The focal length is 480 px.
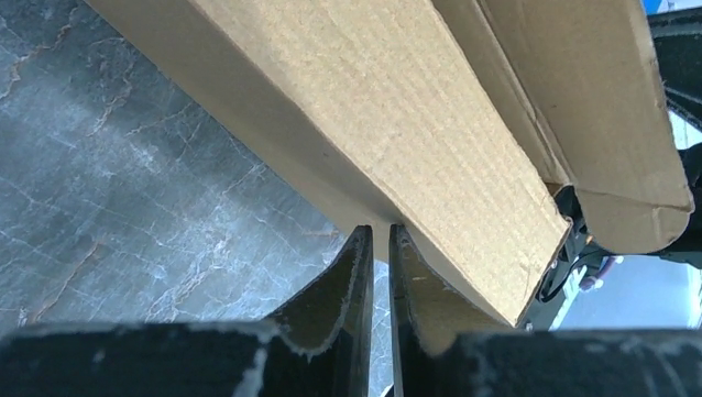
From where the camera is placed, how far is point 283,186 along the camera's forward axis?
215 millimetres

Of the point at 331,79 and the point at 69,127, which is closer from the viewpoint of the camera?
the point at 331,79

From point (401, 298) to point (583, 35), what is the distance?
0.09 meters

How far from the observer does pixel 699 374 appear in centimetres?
3.1

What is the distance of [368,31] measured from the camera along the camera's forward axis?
0.11m

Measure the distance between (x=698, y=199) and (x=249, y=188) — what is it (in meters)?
0.30

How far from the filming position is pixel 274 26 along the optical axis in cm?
9.9

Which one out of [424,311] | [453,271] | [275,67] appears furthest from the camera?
[453,271]

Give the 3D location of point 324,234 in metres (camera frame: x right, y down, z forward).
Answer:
(-0.013, 0.017, 0.233)

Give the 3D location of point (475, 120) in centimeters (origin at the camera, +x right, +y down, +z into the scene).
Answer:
(3.8, -2.4, 14.2)

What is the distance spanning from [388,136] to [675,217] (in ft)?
0.38

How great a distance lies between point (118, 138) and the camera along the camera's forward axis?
0.17 m

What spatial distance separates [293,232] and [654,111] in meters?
0.15

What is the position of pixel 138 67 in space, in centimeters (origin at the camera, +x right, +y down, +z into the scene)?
(-7.4, -4.6, 16.9)

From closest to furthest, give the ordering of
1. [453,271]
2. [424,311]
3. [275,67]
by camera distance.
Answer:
[424,311] → [275,67] → [453,271]

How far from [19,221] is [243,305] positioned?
88 millimetres

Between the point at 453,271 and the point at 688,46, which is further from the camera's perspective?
the point at 453,271

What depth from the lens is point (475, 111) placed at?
0.14 m

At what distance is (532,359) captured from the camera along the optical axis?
0.106 ft

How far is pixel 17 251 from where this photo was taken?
155 millimetres

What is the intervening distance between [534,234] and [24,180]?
0.17m

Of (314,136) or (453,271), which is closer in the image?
(314,136)

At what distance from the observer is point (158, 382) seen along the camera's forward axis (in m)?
0.03
